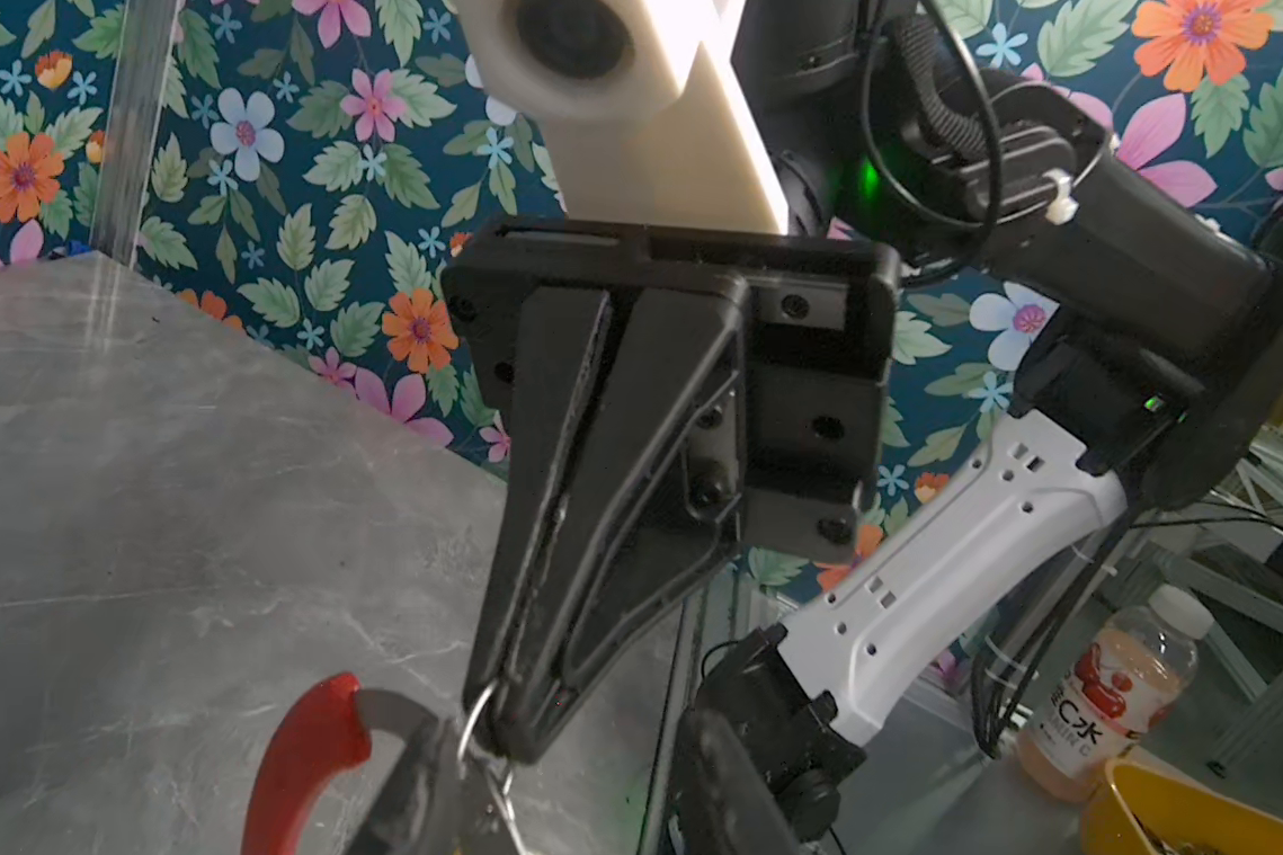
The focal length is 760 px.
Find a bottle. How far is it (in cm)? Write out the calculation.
Location: (1125, 683)
Opposite edges: (1041, 785), (1193, 597)
Apparent size = √((1193 - 1041)² + (785 - 597)²) = 242 px
Actual size ≈ 19.7 cm
Depth = focal length · actual size / apparent size = 760 · 19.7 / 242 = 61.9 cm
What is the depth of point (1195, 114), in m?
0.577
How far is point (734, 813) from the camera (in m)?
0.077
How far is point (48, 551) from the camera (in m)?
0.489
